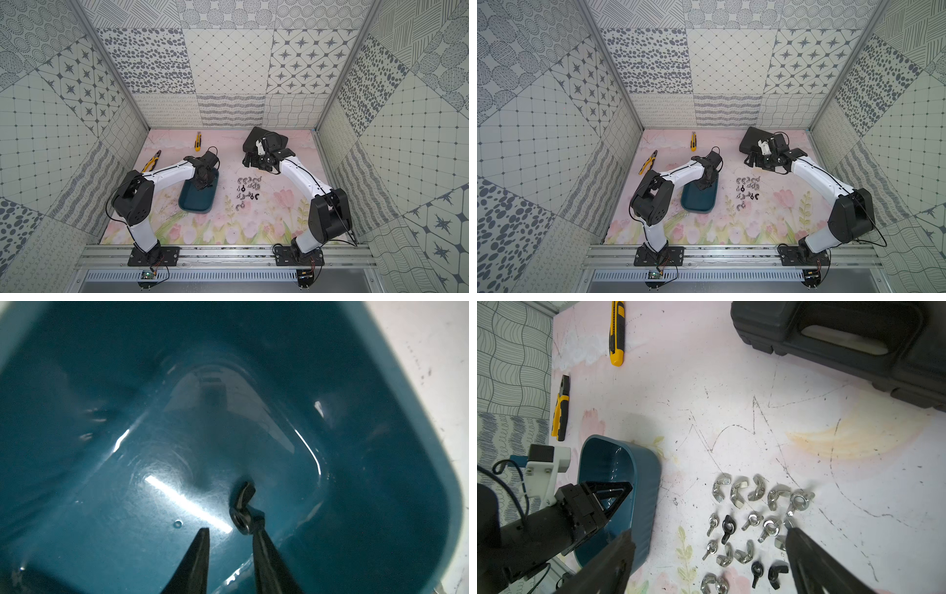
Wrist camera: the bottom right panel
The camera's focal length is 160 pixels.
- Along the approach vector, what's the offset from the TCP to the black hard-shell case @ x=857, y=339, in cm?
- 14.5 centimetres
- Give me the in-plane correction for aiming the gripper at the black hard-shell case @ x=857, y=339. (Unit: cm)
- right 16.0 centimetres, then up 10.4 centimetres
